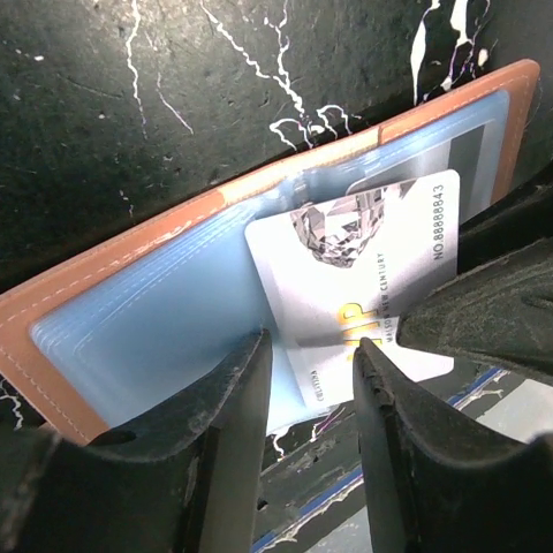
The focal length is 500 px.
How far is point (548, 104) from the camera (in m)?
0.175
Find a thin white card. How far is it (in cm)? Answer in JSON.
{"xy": [354, 254], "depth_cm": 13.4}
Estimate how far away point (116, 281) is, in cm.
10.9
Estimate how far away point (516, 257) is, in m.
0.122
